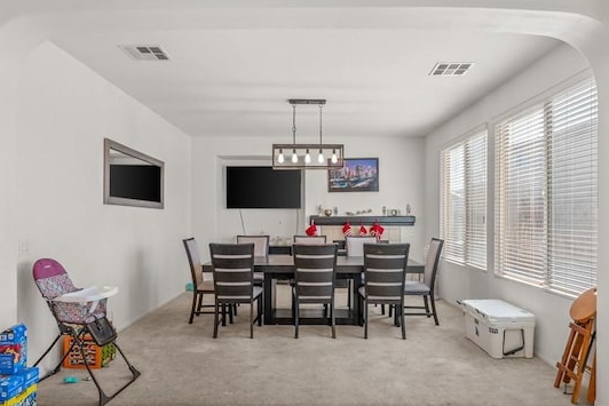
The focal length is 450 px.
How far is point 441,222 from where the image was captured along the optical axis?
685cm

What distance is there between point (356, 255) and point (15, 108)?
4270mm

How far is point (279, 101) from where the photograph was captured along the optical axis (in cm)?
533

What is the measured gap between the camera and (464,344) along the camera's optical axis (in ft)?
13.8

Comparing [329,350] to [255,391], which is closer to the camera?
[255,391]

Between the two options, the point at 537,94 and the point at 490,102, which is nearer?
the point at 537,94

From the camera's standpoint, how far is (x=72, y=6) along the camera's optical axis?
260 centimetres

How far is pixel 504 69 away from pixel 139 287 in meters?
4.61

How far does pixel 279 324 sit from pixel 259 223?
3.58 metres

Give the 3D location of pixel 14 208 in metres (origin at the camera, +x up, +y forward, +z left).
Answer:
(-0.04, 3.17, 2.05)

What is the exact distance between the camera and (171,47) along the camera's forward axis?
3.66 metres

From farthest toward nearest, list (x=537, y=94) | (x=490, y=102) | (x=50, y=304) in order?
1. (x=490, y=102)
2. (x=537, y=94)
3. (x=50, y=304)

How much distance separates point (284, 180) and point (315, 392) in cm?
544

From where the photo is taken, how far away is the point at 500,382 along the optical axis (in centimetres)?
325

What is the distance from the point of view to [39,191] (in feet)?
11.2

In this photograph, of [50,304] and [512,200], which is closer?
[50,304]

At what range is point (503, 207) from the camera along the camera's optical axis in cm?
465

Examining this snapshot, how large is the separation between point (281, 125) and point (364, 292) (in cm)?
312

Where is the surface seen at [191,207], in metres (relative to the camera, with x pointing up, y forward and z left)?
(-0.08, 7.64, 1.92)

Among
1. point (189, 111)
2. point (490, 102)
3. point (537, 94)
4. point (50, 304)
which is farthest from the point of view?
point (189, 111)

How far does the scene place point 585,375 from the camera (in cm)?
319

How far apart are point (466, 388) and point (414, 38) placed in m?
2.62

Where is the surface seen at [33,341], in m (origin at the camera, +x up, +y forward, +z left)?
(-1.04, 3.35, 2.03)
